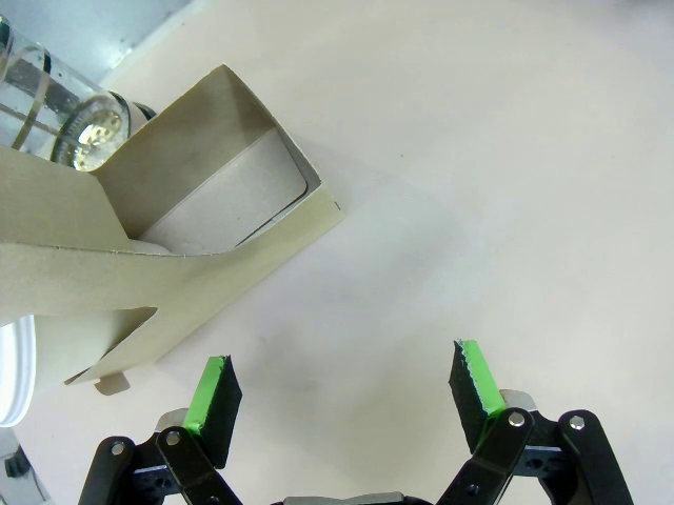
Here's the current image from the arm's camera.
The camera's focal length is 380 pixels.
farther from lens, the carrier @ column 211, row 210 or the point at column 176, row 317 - the carrier @ column 211, row 210
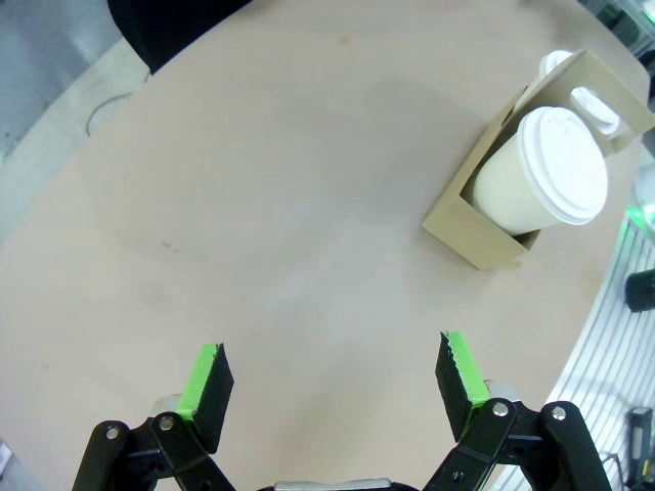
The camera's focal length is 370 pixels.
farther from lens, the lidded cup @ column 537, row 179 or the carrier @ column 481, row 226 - the carrier
